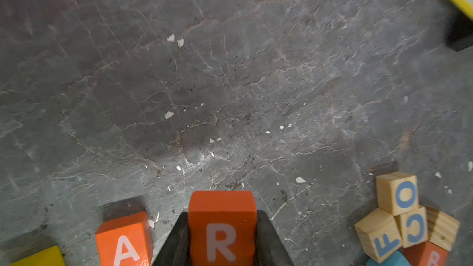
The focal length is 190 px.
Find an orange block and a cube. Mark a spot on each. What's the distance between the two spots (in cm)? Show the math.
Orange block: at (221, 212), depth ≈ 8.1 cm
Cube: at (397, 184), depth ≈ 17.0 cm
Difference across the image ≈ 15.8 cm
Depth difference = 17.0 − 8.1 = 8.9 cm
Distance = √(difference across the image² + depth difference²) = √(15.8² + 8.9²) = 18.1 cm
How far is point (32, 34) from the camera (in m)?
0.12
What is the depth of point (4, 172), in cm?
12.3
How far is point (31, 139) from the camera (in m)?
0.13
